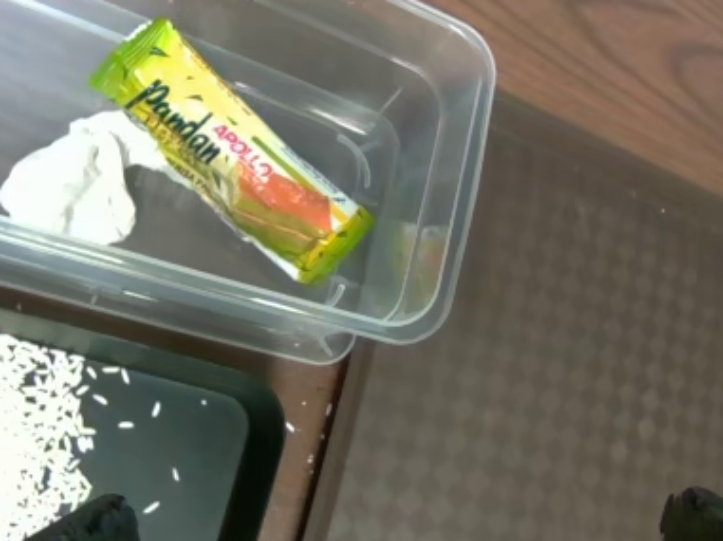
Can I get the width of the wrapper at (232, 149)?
Best guess: 45 mm.

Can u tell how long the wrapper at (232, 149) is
Looks like 135 mm.

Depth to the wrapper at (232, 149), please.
Depth: 288 mm.

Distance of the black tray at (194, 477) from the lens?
Around 282 mm.

